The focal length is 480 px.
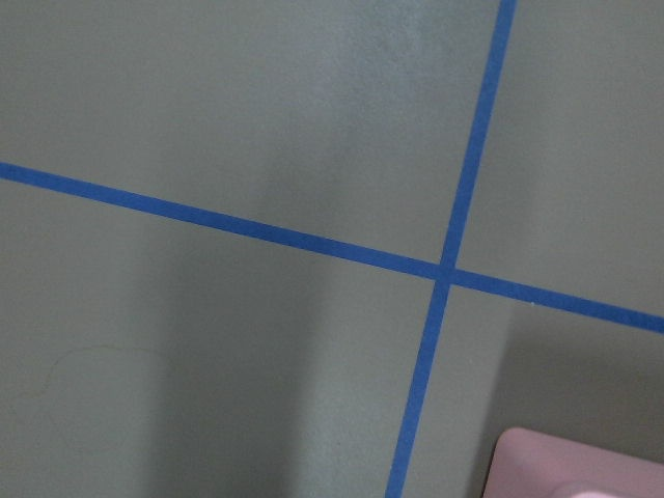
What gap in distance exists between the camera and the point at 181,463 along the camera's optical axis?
0.302 m

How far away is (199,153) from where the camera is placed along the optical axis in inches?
11.90

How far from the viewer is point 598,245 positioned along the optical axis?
29.6cm

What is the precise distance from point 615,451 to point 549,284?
0.364ft

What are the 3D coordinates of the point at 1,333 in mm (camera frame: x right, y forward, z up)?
(-212, 306, -55)

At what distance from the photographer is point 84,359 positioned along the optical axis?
0.997 feet

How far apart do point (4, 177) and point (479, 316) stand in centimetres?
31.4

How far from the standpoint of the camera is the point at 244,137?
0.301 m

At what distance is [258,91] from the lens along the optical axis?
301 mm

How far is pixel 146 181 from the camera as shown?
0.303 metres

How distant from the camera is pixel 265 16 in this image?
0.301 m

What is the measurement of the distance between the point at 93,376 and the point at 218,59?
0.215 metres

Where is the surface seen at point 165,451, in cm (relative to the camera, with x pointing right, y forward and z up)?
(-10.6, 30.3, -12.9)

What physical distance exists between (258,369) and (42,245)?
15.9cm

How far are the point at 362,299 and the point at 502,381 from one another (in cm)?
10.0

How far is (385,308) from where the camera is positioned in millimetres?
299

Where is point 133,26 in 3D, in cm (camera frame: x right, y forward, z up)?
(-12.7, 30.4, 14.0)

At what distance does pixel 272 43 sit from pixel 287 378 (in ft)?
0.691
